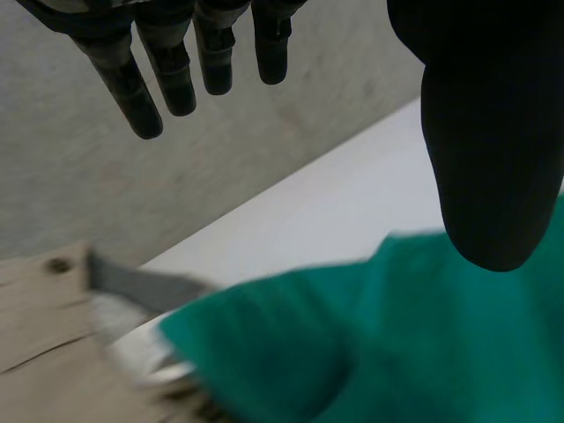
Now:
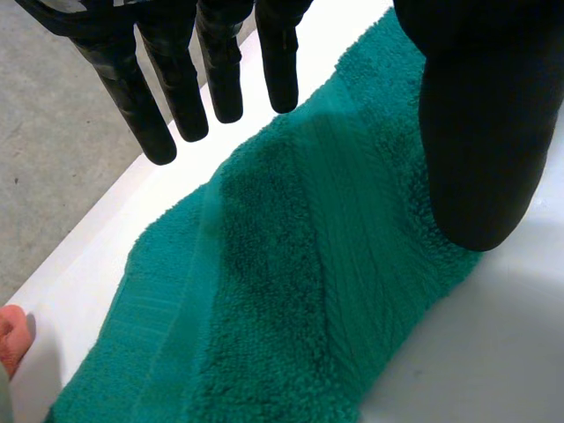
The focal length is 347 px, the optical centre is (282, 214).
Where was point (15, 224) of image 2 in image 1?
[164, 212]
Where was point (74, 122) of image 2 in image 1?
[234, 147]
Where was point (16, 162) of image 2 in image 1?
[184, 166]
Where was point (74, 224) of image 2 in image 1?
[203, 225]
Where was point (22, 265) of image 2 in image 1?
[156, 245]
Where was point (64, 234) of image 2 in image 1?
[193, 231]
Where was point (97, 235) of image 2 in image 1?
[231, 248]
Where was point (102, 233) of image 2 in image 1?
[238, 249]
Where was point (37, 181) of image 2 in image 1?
[192, 184]
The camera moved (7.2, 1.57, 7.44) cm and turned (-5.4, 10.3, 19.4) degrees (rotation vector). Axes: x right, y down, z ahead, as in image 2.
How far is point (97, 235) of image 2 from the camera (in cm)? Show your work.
Same point in image 1: (231, 248)
Lens distortion: small
Corrected for the turn = (231, 248) rotated by (5.4, -10.3, -19.4) degrees = (176, 243)
Shift in x = 176 - 97 = 79 px
Pixels from centre = 176 - 282 = -106 px
Depth = (focal length * move right - pixels from centre * move ahead) / shift = (347 * 7.2 - (-106) * 7.44) / 79 = (2498.4 - (-788.64)) / 79 = 3287.04 / 79 = 41.6 cm
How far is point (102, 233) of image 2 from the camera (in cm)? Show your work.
Same point in image 1: (238, 249)
Lens distortion: small
Corrected for the turn = (238, 249) rotated by (5.4, -10.3, -19.4) degrees = (183, 241)
Shift in x = 183 - 102 = 81 px
Pixels from centre = 183 - 282 = -99 px
Depth = (focal length * move right - pixels from centre * move ahead) / shift = (347 * 7.2 - (-99) * 7.44) / 81 = (2498.4 - (-736.56)) / 81 = 3234.96 / 81 = 39.9 cm
